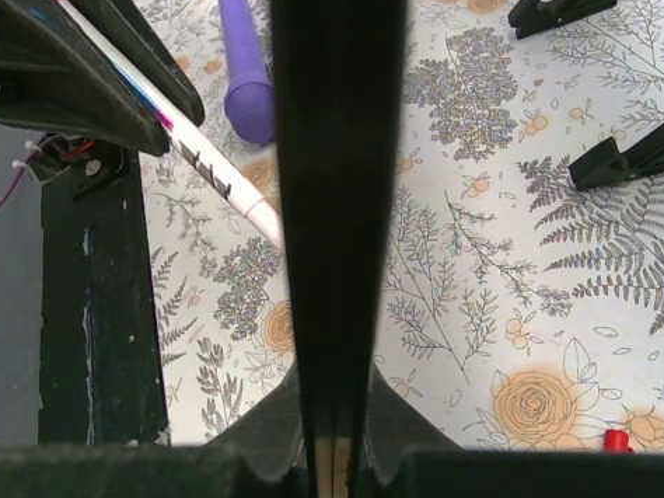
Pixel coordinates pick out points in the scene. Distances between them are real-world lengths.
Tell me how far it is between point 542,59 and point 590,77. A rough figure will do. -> 4 centimeters
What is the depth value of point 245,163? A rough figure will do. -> 49 centimeters
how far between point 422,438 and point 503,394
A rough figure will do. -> 24 centimeters
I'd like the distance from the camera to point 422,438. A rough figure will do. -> 8 centimeters
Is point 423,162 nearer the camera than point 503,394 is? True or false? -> false
